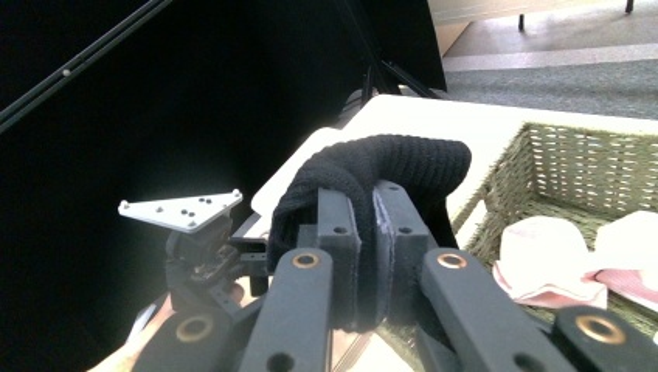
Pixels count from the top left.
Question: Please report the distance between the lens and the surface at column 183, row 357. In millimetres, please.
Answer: 51 mm

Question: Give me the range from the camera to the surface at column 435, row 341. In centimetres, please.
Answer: 6.5 cm

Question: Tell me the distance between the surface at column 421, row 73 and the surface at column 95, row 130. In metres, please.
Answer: 1.327 m

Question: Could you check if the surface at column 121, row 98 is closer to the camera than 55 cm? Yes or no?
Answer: No

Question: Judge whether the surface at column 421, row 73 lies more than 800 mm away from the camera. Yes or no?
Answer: Yes

